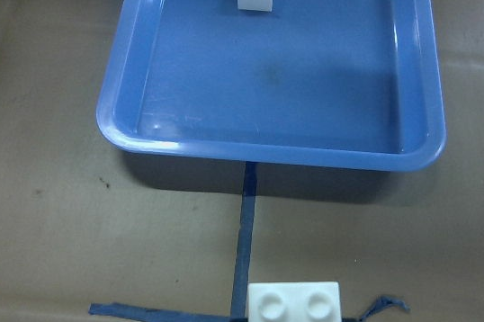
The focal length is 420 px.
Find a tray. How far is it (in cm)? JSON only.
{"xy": [270, 149], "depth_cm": 30.0}
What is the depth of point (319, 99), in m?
0.356
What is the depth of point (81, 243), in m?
0.302
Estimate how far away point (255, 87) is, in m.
0.358
